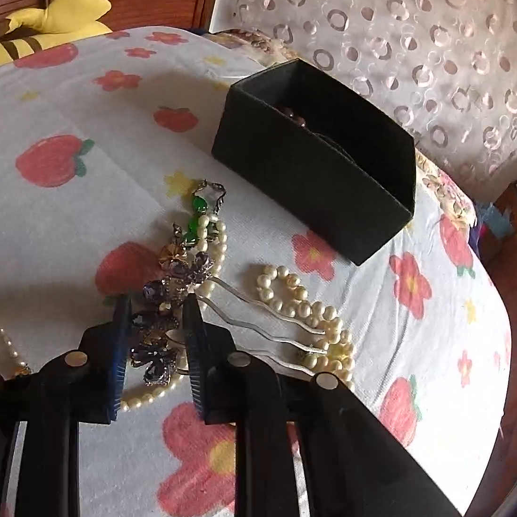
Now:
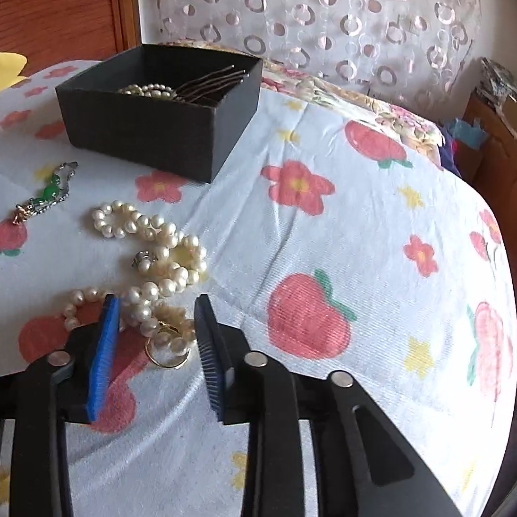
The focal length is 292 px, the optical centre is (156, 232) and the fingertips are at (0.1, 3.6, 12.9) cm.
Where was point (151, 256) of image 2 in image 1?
[315, 348]
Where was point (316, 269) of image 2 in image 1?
[411, 374]
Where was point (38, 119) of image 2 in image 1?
[154, 95]
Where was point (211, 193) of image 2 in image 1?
[357, 278]
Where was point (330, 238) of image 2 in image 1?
[423, 345]
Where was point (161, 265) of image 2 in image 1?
[326, 362]
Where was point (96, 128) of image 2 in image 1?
[256, 152]
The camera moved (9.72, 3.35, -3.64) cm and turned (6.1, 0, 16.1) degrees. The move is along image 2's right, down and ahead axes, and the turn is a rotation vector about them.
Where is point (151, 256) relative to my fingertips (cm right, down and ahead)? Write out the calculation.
Same point in image 1: (315, 348)
Lens distortion: too large to triangulate
Depth by eye: about 15.3 cm
Right of the camera = (x - centre x) * depth / focal length = (151 - 156) * 15.3 / 292 = -0.3 cm
Down from the camera = (y - centre y) * depth / focal length = (256 - 232) * 15.3 / 292 = 1.3 cm
From the fingertips = (right, down, depth) - fingertips = (-0.3, 1.3, 15.3) - (0.1, 3.6, 12.9) = (-0.4, -2.3, 2.4) cm
Between the fingers? no
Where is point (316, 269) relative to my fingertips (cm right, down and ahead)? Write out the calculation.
Same point in image 1: (411, 374)
Lens distortion: too large to triangulate
Depth by eye: about 14.4 cm
Right of the camera: about 8.9 cm
Down from the camera: about 2.1 cm
From the fingertips = (right, down, depth) - fingertips = (8.9, 2.1, 14.4) - (0.1, 3.6, 12.9) = (8.8, -1.5, 1.5) cm
Between the fingers? no
